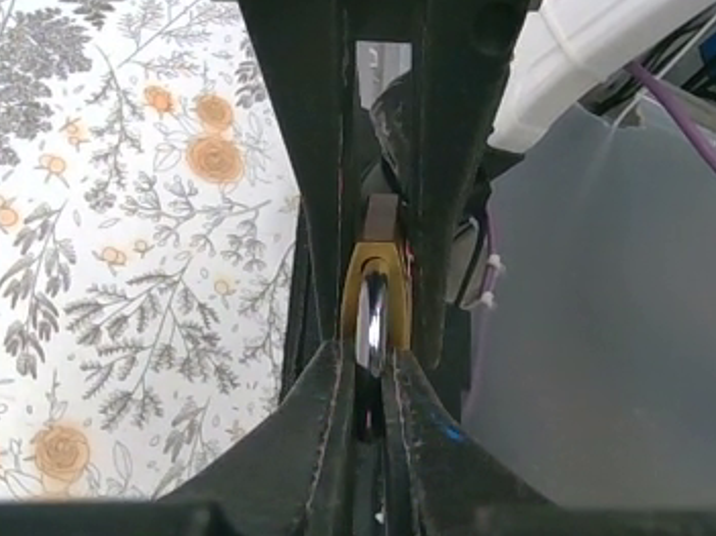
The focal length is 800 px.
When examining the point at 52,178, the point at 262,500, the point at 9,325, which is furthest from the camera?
the point at 52,178

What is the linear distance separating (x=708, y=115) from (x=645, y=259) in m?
0.291

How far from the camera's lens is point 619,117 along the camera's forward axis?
80.8 centimetres

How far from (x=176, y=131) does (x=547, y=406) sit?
328mm

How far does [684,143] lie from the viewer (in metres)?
0.856

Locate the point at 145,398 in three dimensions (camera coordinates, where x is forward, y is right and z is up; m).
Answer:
(0.445, -0.117, -0.072)

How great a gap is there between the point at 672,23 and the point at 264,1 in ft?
1.102

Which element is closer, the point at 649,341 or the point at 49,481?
the point at 49,481

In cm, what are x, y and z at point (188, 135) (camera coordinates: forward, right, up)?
(54.3, -11.4, 8.9)

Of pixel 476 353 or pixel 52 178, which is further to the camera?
pixel 476 353

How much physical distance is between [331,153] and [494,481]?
0.264ft

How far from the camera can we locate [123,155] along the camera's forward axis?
51.1 centimetres

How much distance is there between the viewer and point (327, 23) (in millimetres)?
133

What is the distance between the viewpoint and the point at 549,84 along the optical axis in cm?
43.7

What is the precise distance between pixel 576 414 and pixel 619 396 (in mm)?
55

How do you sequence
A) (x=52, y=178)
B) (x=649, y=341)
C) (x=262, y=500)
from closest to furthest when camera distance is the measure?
1. (x=262, y=500)
2. (x=52, y=178)
3. (x=649, y=341)

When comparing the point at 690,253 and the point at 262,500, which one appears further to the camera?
the point at 690,253

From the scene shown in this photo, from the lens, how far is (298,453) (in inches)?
3.66

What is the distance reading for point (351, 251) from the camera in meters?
0.166

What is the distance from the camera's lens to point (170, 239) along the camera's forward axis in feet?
1.639

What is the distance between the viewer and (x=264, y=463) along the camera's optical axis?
9.0cm

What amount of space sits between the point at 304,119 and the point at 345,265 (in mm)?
33

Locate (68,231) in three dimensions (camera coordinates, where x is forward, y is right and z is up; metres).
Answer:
(0.469, -0.168, 0.021)
